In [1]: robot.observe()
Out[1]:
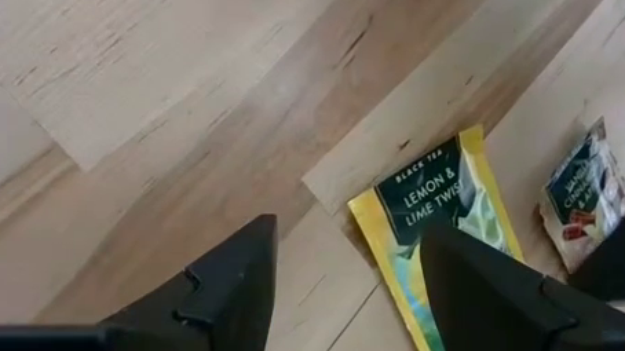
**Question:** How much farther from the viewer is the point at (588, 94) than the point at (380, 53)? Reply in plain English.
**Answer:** My estimate is 0.05 metres.

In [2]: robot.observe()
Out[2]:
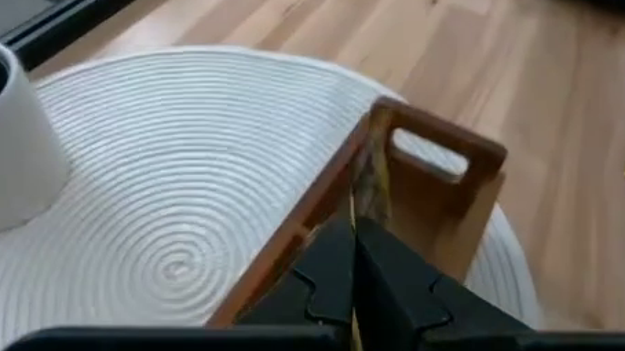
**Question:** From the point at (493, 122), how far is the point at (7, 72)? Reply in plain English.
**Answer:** Roughly 0.30 metres.

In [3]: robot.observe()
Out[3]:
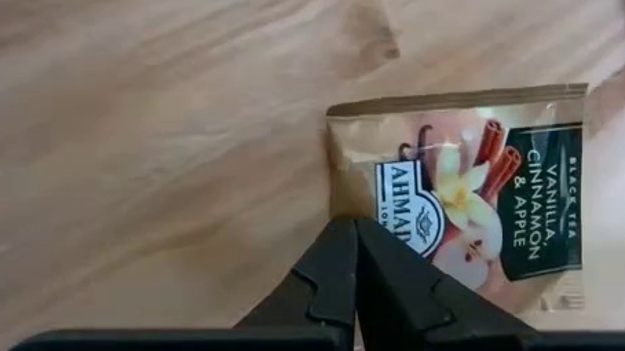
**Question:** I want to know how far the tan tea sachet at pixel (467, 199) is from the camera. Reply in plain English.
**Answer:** That's 0.12 metres.

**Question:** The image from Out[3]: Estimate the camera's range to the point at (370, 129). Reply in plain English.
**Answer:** About 0.11 metres.

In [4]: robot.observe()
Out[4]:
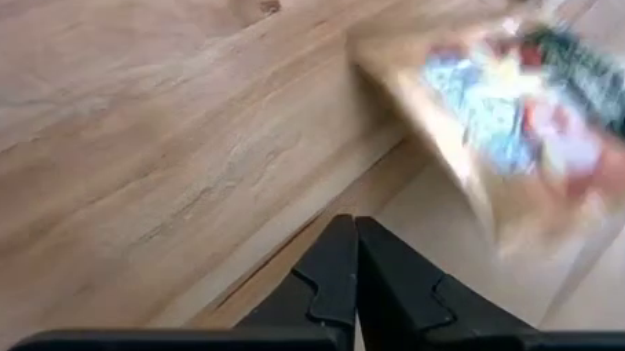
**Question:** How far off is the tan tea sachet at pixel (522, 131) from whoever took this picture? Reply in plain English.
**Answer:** Looks like 0.10 metres.

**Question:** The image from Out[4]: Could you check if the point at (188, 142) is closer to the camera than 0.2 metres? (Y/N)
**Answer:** Y.

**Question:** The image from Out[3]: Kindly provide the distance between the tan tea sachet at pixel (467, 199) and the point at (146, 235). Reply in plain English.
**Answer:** About 0.08 metres apart.

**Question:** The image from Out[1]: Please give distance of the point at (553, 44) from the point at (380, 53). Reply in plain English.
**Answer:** roughly 0.10 metres

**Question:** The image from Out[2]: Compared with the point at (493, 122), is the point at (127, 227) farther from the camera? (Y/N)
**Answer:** N.

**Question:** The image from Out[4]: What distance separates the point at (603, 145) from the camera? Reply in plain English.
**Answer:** Estimated at 0.11 metres.

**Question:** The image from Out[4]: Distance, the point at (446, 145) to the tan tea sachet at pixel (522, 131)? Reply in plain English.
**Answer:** Best guess: 0.02 metres.

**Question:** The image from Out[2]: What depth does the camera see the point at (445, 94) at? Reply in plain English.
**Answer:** It's about 0.33 metres away.

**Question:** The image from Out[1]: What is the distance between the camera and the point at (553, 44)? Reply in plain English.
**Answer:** I'd say 0.21 metres.

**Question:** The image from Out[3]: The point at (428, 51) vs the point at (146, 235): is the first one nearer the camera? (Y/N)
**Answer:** N.

